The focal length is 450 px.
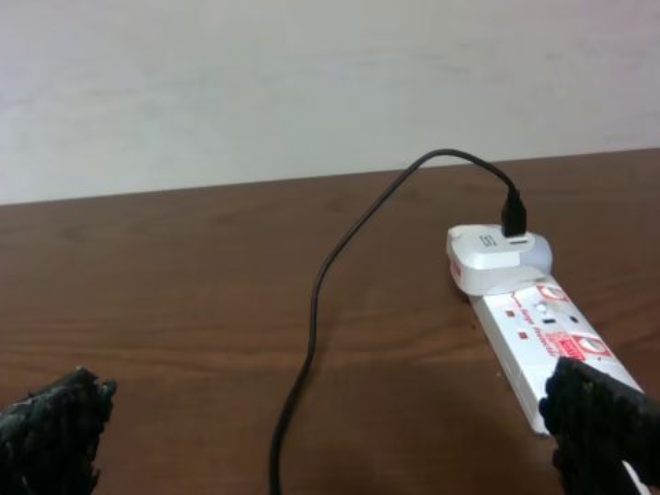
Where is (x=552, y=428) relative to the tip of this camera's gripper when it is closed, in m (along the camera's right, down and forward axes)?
(0.050, 0.003, 0.000)

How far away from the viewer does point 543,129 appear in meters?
0.597

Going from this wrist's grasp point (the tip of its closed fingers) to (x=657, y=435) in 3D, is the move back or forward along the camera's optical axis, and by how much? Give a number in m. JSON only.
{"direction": "back", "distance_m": 0.029}

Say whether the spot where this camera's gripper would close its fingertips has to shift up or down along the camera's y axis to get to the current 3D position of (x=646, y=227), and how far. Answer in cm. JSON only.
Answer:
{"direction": "up", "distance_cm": 5.4}

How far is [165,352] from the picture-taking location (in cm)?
34.9

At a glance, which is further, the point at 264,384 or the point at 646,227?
the point at 646,227

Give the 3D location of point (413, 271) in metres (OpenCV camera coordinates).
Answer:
(0.076, 0.022, 0.416)

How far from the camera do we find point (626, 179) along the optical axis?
1.770 ft

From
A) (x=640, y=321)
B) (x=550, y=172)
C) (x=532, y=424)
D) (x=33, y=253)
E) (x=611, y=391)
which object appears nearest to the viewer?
(x=611, y=391)

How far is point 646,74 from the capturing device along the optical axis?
56.4 cm

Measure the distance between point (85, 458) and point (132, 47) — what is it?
0.556 meters

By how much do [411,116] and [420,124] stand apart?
16 millimetres

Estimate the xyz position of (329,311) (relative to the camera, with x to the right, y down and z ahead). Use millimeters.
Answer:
(-1, 54, 377)

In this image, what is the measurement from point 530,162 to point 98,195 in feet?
1.973

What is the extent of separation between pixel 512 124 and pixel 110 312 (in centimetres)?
52.7

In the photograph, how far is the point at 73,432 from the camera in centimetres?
8.4

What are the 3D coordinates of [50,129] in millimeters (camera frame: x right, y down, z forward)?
(-372, -156, 573)

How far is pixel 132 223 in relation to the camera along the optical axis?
1.791 ft

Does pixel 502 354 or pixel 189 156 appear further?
pixel 189 156

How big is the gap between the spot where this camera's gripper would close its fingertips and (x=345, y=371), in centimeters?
23.2

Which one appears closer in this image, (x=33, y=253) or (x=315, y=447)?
(x=315, y=447)

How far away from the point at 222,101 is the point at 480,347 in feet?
1.402

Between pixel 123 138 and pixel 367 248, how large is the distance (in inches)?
14.51

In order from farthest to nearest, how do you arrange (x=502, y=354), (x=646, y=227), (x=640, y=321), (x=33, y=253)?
1. (x=33, y=253)
2. (x=646, y=227)
3. (x=640, y=321)
4. (x=502, y=354)

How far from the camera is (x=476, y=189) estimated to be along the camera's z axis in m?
0.551

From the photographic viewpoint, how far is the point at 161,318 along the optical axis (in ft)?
1.268

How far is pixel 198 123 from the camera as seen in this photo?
57.6 centimetres
